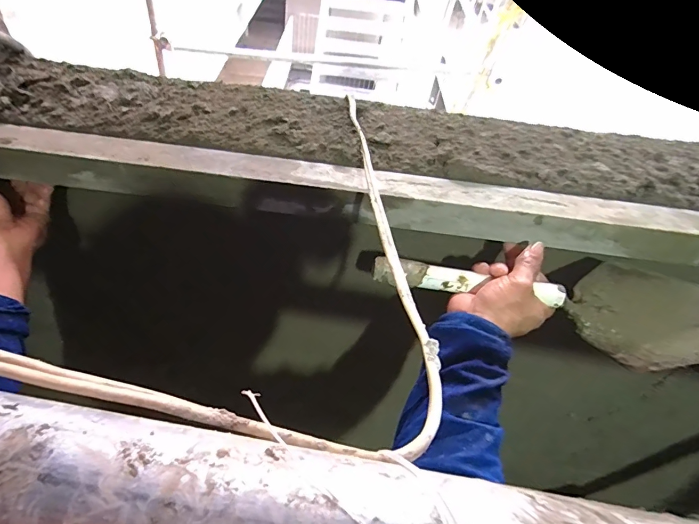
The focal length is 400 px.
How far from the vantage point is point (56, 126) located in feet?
1.401

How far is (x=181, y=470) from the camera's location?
0.331ft

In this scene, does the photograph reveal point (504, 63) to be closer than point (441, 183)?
No

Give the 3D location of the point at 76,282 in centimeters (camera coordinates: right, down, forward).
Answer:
(-46.4, 3.4, 63.8)

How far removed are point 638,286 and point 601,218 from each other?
101 millimetres

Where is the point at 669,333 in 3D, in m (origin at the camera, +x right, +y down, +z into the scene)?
(0.335, 0.075, 0.461)

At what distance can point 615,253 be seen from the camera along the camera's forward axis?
47.6cm

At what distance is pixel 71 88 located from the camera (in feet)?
1.508

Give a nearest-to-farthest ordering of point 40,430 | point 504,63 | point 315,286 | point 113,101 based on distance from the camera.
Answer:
1. point 40,430
2. point 113,101
3. point 315,286
4. point 504,63

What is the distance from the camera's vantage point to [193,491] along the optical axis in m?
0.098

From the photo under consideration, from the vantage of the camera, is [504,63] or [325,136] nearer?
[325,136]

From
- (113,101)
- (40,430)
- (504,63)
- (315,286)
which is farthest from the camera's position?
(504,63)

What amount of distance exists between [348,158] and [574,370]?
0.640 metres

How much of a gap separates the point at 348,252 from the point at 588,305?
0.933 ft

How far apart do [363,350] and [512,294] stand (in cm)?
35.3

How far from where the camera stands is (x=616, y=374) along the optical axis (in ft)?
2.609

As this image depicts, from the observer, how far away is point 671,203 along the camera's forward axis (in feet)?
1.606

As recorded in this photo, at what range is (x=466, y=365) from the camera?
0.371m

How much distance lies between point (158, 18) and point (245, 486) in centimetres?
285.6

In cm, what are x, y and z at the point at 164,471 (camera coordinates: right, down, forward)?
(-4.8, 5.4, 10.0)

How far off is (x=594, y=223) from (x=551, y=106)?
89.76 inches

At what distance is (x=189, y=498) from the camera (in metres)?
0.096

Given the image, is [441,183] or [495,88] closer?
[441,183]
